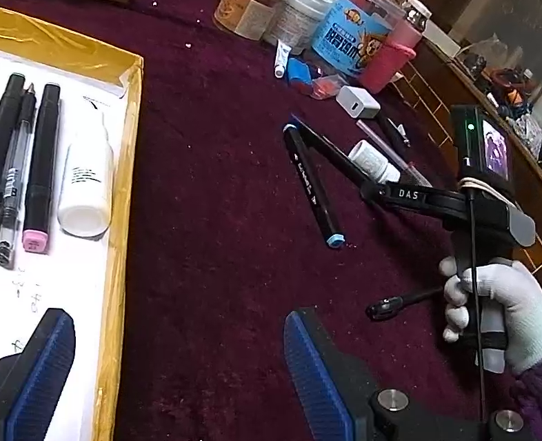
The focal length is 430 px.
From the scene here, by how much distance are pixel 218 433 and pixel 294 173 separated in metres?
0.257

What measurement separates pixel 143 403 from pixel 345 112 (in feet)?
1.627

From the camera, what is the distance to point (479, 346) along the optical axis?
305 millimetres

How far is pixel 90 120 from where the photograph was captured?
0.280 m

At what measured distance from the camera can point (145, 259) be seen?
24.0cm

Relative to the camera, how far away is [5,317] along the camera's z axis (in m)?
0.163

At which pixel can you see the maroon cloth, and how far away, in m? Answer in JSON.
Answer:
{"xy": [214, 304], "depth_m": 0.248}

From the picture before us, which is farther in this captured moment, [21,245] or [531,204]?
[531,204]

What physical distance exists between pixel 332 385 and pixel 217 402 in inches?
5.54

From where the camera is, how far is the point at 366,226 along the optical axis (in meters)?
0.413

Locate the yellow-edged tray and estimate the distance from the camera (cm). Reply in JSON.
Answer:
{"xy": [116, 277], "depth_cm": 17.1}

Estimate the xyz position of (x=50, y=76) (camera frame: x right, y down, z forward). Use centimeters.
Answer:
(-16.7, -11.3, 28.5)

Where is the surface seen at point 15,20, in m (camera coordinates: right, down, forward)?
(-0.186, -0.154, 0.253)

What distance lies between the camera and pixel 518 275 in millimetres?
302

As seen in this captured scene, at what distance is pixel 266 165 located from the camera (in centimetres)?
37.9

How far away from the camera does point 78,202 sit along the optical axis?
20.0 cm

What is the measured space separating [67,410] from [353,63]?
60.2 cm

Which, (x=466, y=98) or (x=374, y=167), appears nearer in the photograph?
(x=374, y=167)
